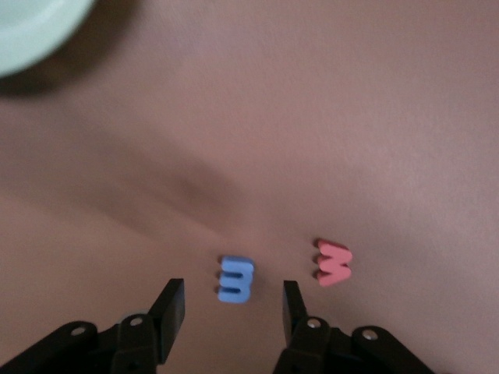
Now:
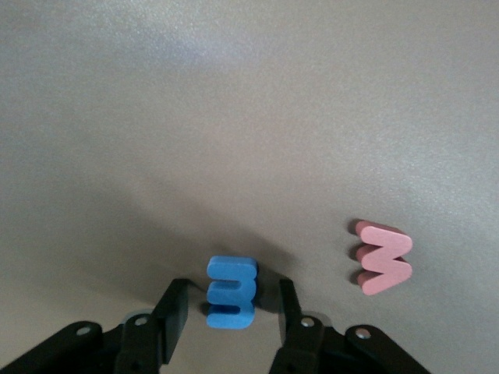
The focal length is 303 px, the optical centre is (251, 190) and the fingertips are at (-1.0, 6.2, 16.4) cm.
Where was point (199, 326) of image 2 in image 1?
[212, 301]
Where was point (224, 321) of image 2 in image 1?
[229, 297]
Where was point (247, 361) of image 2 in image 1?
[241, 324]
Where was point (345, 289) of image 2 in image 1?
[308, 281]
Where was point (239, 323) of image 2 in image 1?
[239, 299]
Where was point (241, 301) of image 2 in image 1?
[242, 286]
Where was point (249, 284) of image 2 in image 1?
[248, 276]
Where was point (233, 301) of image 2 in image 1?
[236, 285]
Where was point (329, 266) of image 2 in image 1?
[298, 265]
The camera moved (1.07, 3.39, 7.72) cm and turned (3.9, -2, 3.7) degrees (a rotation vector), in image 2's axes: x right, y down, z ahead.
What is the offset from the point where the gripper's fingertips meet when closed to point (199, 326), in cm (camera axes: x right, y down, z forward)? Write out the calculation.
Same point in image 1: (212, 301)
Lens distortion: small
Corrected for the turn = (212, 301) rotated by (-3.9, 2, -3.7) degrees = (230, 327)
Parallax in x = 230 - 199 = 31 px
Pixels from centre = 230 - 251 = -21 px
Depth = (focal length × move right - pixels from centre × move ahead) / parallax = (303 × 1.07 - (-21) × 7.72) / 31 = (324.21 - (-162.12)) / 31 = 486.33 / 31 = 15.7 cm
Right of the camera = (x - centre x) × depth / focal length = (199 - 251) × 15.7 / 303 = -2.7 cm
Down from the camera = (y - centre y) × depth / focal length = (326 - 190) × 15.7 / 303 = 7.0 cm
Offset = (right, down, depth) - fingertips = (-2.7, 7.0, 15.7) - (-1.0, 6.2, 16.4) = (-1.7, 0.8, -0.7) cm
Would closing now pinch that exact spot? yes
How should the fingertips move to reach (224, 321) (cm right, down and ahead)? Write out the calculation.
Same point in image 1: (229, 297)
Lens distortion: small
Corrected for the turn = (229, 297) rotated by (-3.9, 2, -3.7) degrees = (247, 322)
Parallax in x = 247 - 224 = 23 px
Pixels from centre = 247 - 251 = -4 px
Depth = (focal length × move right - pixels from centre × move ahead) / parallax = (303 × 1.07 - (-4) × 7.72) / 23 = (324.21 - (-30.88)) / 23 = 355.09 / 23 = 15.4 cm
Right of the camera = (x - centre x) × depth / focal length = (224 - 251) × 15.4 / 303 = -1.4 cm
Down from the camera = (y - centre y) × depth / focal length = (321 - 190) × 15.4 / 303 = 6.7 cm
Offset = (right, down, depth) - fingertips = (-1.4, 6.7, 15.4) - (-1.0, 6.2, 16.4) = (-0.4, 0.5, -1.0) cm
Would closing now pinch that exact spot? yes
